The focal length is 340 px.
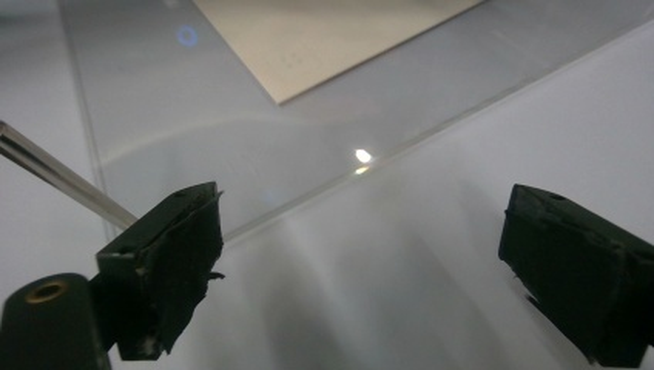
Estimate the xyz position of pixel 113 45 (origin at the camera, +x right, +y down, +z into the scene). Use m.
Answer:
(-0.131, -0.086, 0.204)

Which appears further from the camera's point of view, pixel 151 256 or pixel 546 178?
pixel 546 178

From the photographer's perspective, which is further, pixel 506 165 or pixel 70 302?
pixel 506 165

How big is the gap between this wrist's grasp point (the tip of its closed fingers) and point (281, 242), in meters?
0.034

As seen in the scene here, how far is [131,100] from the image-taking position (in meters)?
0.177

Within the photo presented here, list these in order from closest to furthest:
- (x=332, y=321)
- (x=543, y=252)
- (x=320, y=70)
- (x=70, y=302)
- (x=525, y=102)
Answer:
(x=70, y=302) < (x=543, y=252) < (x=332, y=321) < (x=525, y=102) < (x=320, y=70)

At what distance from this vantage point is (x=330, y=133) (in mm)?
154

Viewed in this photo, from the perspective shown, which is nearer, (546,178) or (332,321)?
(332,321)

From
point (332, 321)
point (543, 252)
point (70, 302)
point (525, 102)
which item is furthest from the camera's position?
point (525, 102)

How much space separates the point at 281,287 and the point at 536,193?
0.084 metres

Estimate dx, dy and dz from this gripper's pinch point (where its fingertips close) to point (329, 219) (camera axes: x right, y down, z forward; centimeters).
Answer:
(-0.8, 0.7, 2.0)

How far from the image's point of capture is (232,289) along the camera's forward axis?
120 mm

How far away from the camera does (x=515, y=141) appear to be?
0.476 feet

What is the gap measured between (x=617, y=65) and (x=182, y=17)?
9.71 inches

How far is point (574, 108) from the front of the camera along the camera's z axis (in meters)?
0.152

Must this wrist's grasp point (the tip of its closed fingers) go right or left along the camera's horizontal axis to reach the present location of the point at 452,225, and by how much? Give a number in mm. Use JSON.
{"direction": "right", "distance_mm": 39}

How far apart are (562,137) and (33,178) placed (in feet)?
0.785

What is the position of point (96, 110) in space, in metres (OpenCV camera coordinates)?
(-0.121, -0.039, 0.175)

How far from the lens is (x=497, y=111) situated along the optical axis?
0.154 metres

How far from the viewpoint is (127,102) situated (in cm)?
17.6

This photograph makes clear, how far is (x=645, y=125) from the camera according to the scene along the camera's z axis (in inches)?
5.70

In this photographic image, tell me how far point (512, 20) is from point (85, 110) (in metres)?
0.239

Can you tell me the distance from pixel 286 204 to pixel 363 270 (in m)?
0.041

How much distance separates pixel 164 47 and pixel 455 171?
180mm

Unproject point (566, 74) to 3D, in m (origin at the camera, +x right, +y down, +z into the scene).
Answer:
(0.118, -0.054, 0.164)

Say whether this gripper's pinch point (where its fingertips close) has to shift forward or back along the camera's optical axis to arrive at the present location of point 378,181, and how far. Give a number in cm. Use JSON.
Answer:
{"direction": "forward", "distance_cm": 2.7}

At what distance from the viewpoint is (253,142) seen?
0.155 m
